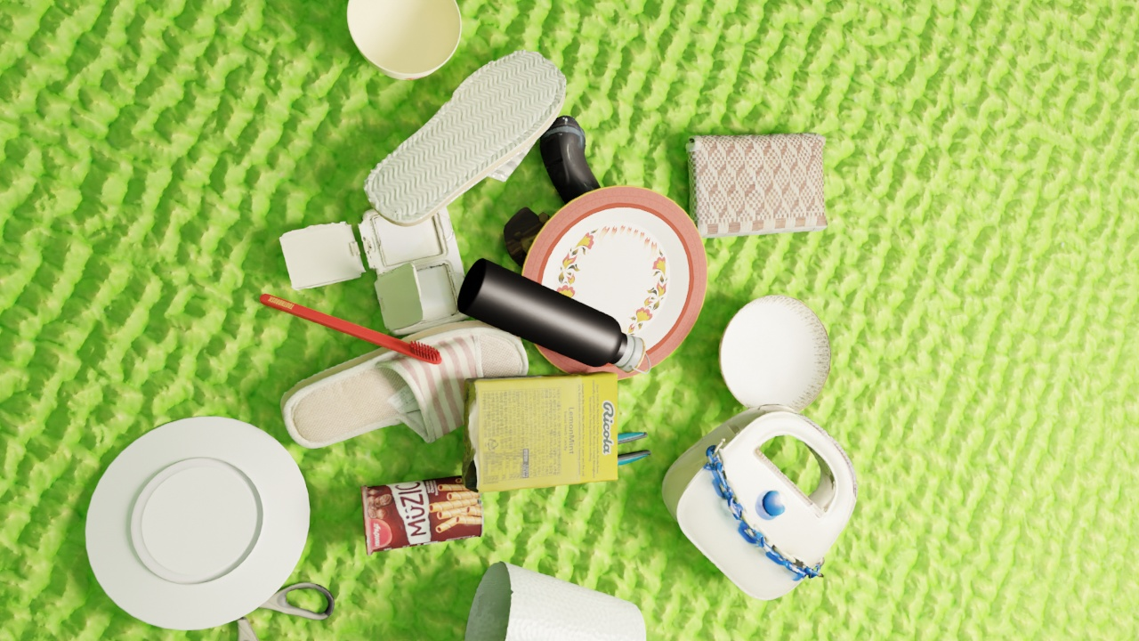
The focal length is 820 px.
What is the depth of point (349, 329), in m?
0.83
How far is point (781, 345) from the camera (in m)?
0.95
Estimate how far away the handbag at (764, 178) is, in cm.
100.8
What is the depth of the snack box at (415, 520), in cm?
86.2
